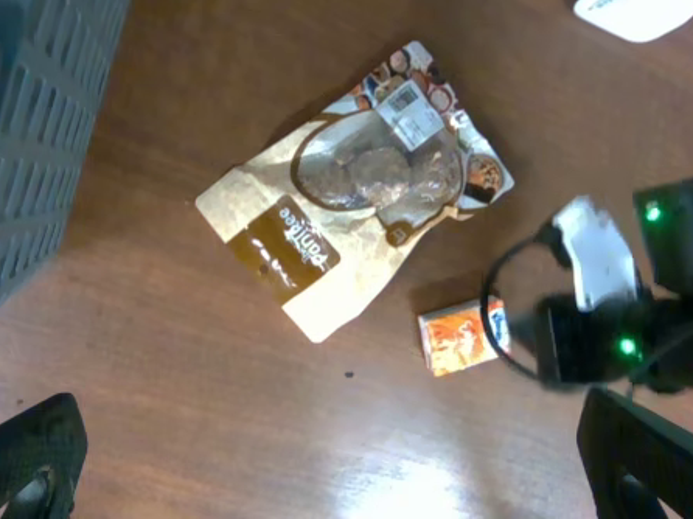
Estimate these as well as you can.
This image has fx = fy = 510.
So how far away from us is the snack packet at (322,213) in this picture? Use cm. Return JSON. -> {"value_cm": 40.8}
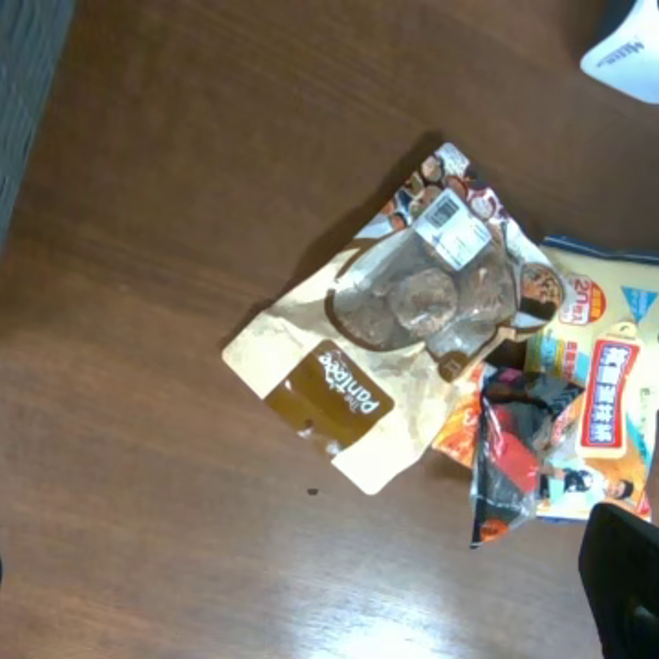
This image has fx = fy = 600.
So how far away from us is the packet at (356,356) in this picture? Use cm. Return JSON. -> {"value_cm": 41.8}
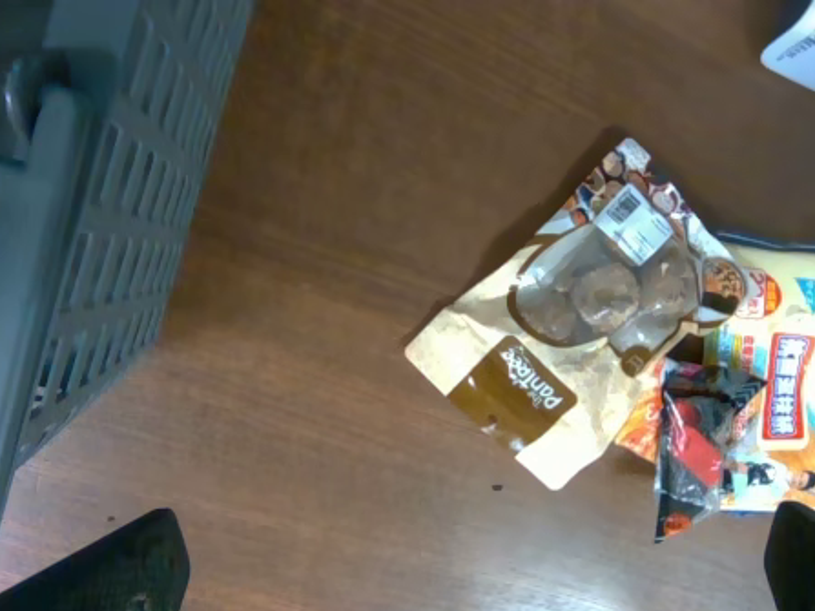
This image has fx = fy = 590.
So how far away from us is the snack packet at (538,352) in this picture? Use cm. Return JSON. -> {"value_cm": 41.7}
